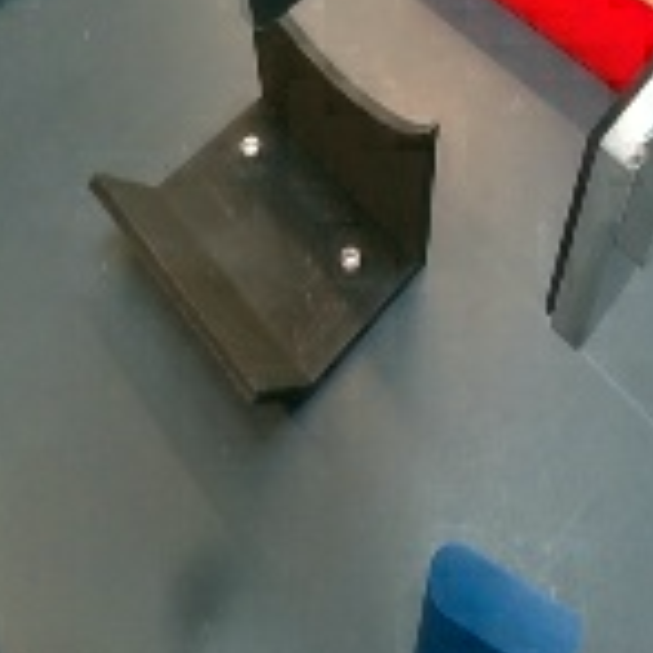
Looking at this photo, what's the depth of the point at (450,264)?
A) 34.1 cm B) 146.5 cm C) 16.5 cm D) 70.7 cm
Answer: A
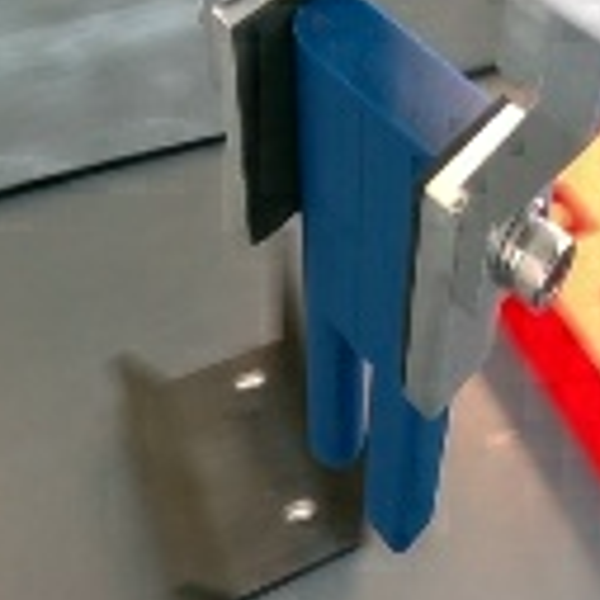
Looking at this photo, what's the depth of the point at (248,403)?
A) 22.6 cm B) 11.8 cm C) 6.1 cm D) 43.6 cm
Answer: D
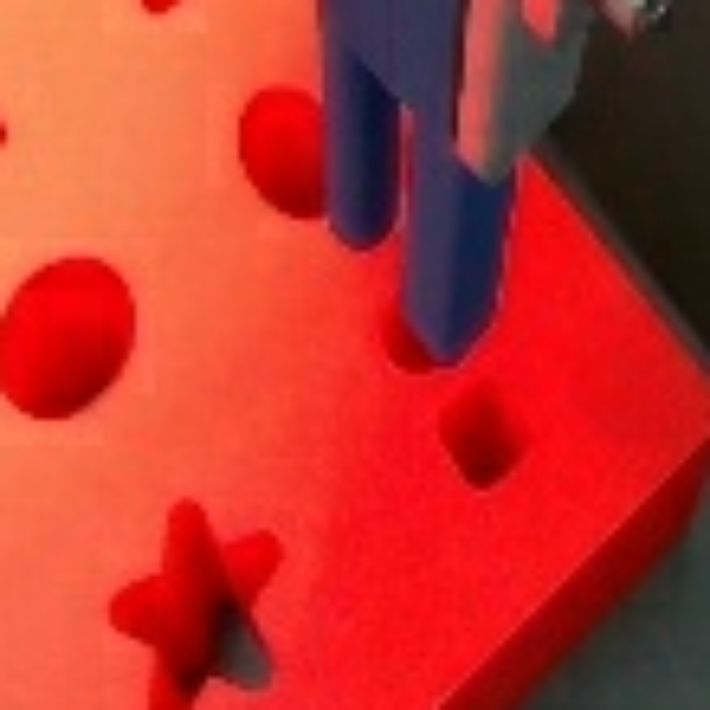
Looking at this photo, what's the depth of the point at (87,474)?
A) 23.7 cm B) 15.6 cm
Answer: A
